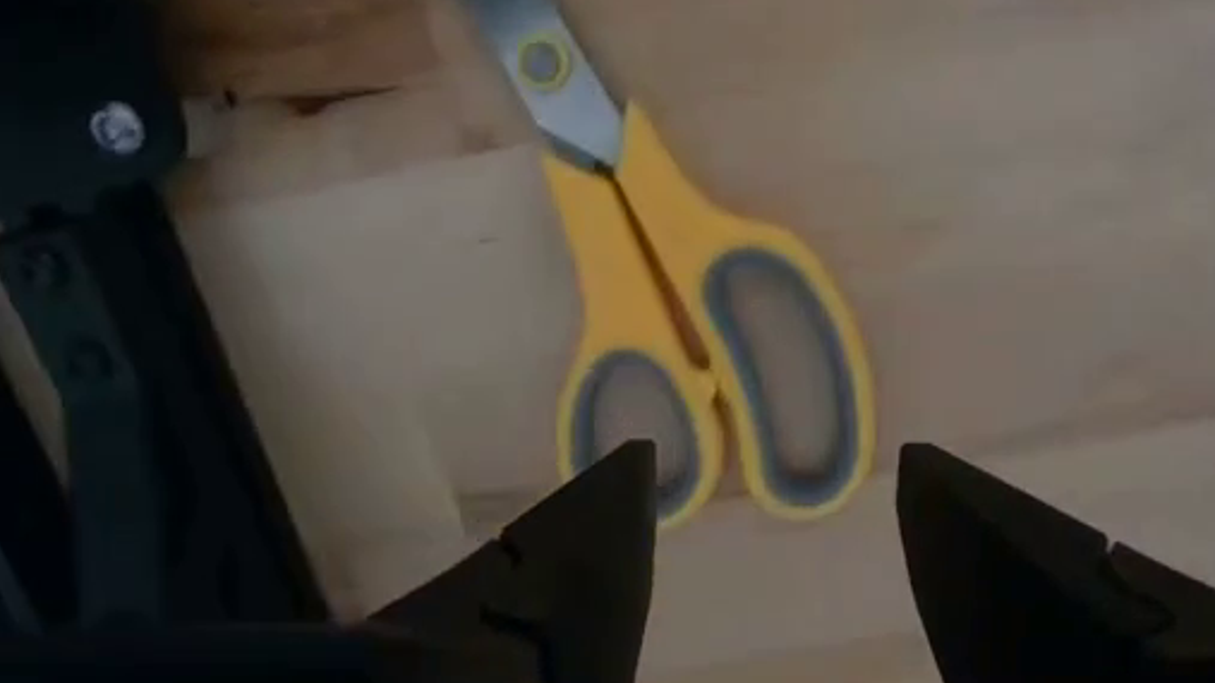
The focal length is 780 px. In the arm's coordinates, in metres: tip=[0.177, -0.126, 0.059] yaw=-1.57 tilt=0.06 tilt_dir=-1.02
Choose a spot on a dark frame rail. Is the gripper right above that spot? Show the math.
Dark frame rail: pixel (109, 389)
Going straight down, the gripper lands at: (745, 335)
Error right in the picture: about -0.136 m
Error up in the picture: about -0.006 m
Picture right, in the arm's axes = (cos(yaw), sin(yaw)) = (cos(-1.57), sin(-1.57)) = (0.001, -1.000)
Picture up, in the arm's axes = (-sin(yaw), cos(yaw)) = (1.000, 0.001)
Move = error right * picture right + error up * picture up = -0.136 * (0.001, -1.000) + (-0.006) * (1.000, 0.001) = (-0.006, 0.136) m
Goal = tip + move = (0.177, -0.126) + (-0.006, 0.136) = (0.171, 0.010) m
Distance to move = sqrt((-0.006)^2 + 0.136^2) = 0.136 m
Lined up (within 0.02 m)? 0.136 >= 0.02, so no
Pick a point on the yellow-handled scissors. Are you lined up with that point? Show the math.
Yellow-handled scissors: pixel (672, 319)
Going straight down, the gripper lands at: (745, 335)
Error right in the picture: about -0.017 m
Error up in the picture: about 0.005 m
Picture right, in the arm's axes = (cos(yaw), sin(yaw)) = (cos(-1.57), sin(-1.57)) = (0.001, -1.000)
Picture up, in the arm's axes = (-sin(yaw), cos(yaw)) = (1.000, 0.001)
Move = error right * picture right + error up * picture up = -0.017 * (0.001, -1.000) + 0.005 * (1.000, 0.001) = (0.005, 0.017) m
Goal = tip + move = (0.177, -0.126) + (0.005, 0.017) = (0.182, -0.109) m
Distance to move = sqrt(0.005^2 + 0.017^2) = 0.018 m
Lined up (within 0.02 m)? 0.018 < 0.02, so yes
